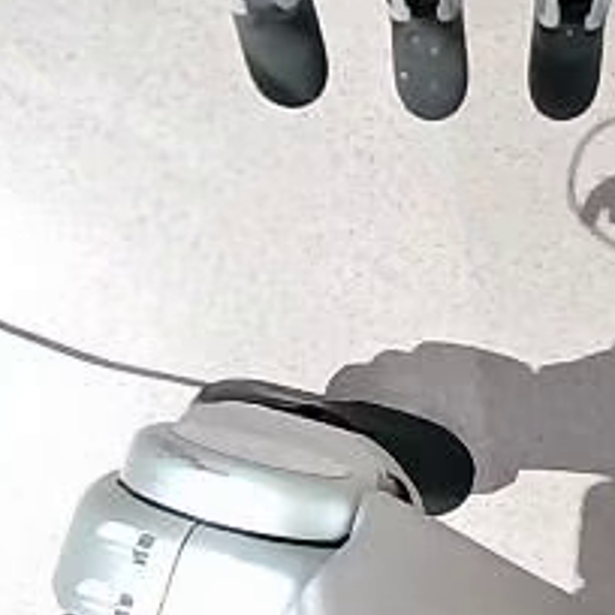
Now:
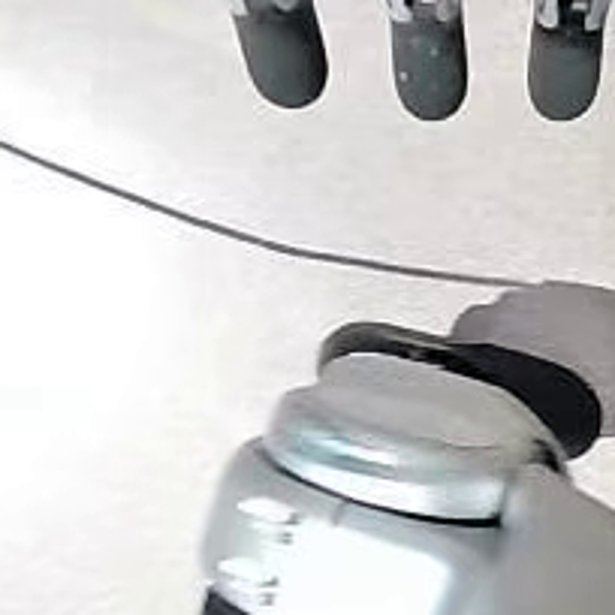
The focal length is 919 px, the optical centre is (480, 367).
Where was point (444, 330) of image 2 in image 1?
[318, 388]
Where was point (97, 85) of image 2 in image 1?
out of view
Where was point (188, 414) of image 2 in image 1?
[53, 472]
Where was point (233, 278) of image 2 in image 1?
[104, 336]
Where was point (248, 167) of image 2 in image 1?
[122, 227]
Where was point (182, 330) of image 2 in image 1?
[49, 387]
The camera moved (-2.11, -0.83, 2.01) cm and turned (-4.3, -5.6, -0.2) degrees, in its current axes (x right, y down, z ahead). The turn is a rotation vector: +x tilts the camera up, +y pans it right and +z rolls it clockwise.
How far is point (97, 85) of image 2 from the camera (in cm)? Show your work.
In image 1: out of view, so can't triangulate
Depth by eye ≈ 47.7 cm
